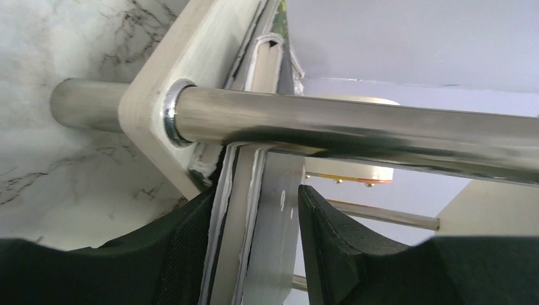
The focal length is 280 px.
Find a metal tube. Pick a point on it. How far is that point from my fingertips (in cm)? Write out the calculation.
Where the fingertips would meet: at (258, 190), depth ≈ 14.9 cm
Metal tube: at (474, 145), depth ≈ 9.0 cm
Ahead = object depth − fingertip depth = 9.0 − 14.9 = -5.9 cm
Right of the fingertips ≈ 7.4 cm
Down from the fingertips ≈ -2.2 cm
Total distance = √(ahead² + right² + down²) = √((-5.9)² + 7.4² + (-2.2)²) = 9.7 cm
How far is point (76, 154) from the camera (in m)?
0.146
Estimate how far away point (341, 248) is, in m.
0.067
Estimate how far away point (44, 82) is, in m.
0.126
